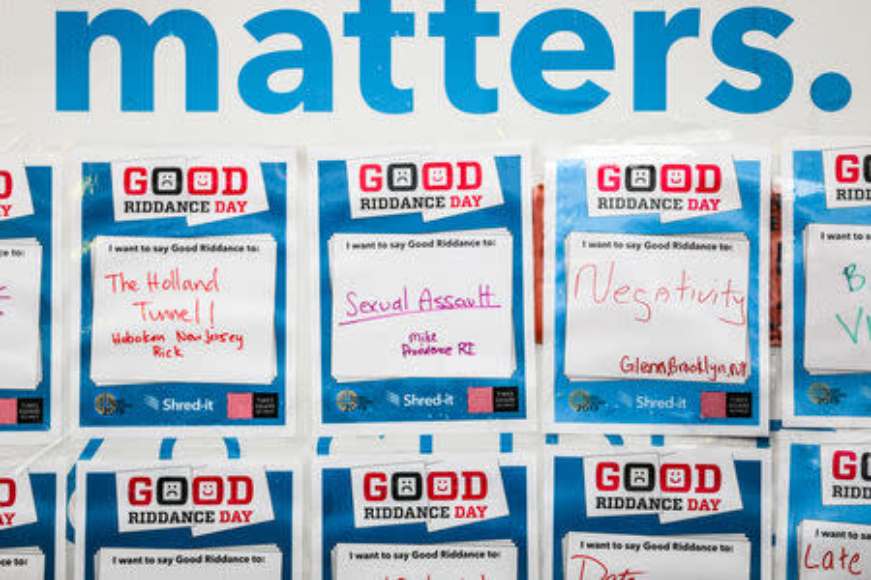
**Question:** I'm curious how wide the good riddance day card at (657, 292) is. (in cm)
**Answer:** ~21.5 centimetres

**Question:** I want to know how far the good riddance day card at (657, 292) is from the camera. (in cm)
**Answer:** ~89.0 centimetres

